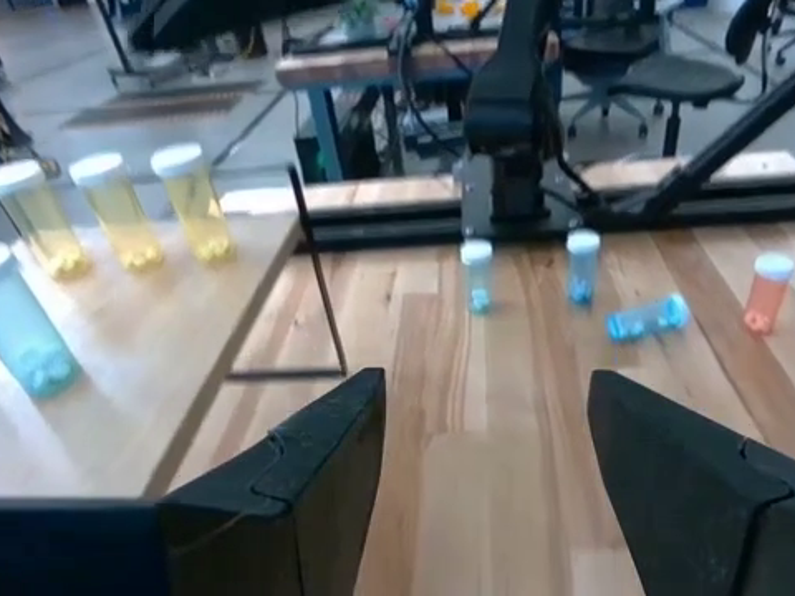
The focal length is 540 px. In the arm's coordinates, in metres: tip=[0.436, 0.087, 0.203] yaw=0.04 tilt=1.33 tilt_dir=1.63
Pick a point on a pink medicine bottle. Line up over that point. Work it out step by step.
Pink medicine bottle: at (774, 267)
Where the gripper would land: below the image
Error right in the image ≈ 0.214 m
Error up in the image ≈ 0.261 m
Image right, in the arm's axes = (cos(yaw), sin(yaw)) = (cos(0.04), sin(0.04)) = (0.999, 0.040)
Image up, in the arm's axes = (-sin(yaw), cos(yaw)) = (-0.040, 0.999)
Move = error right × image right + error up × image up = 0.214 × (0.999, 0.040) + 0.261 × (-0.040, 0.999) = (0.203, 0.269) m
Goal = tip + move = (0.436, 0.087) + (0.203, 0.269) = (0.639, 0.356) m
Length of the move = √(0.203² + 0.269²) = 0.337 m
Lined up before moving (within 0.02 m)? 0.337 ≥ 0.02, so no
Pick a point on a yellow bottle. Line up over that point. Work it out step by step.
Yellow bottle: at (178, 164)
Where the gripper would land: below the image
Error right in the image ≈ -0.152 m
Error up in the image ≈ 0.190 m
Image right, in the arm's axes = (cos(yaw), sin(yaw)) = (cos(0.04), sin(0.04)) = (0.999, 0.040)
Image up, in the arm's axes = (-sin(yaw), cos(yaw)) = (-0.040, 0.999)
Move = error right × image right + error up × image up = -0.152 × (0.999, 0.040) + 0.190 × (-0.040, 0.999) = (-0.159, 0.184) m
Goal = tip + move = (0.436, 0.087) + (-0.159, 0.184) = (0.277, 0.271) m
Length of the move = √((-0.159)² + 0.184²) = 0.243 m
Lined up before moving (within 0.02 m)? 0.243 ≥ 0.02, so no
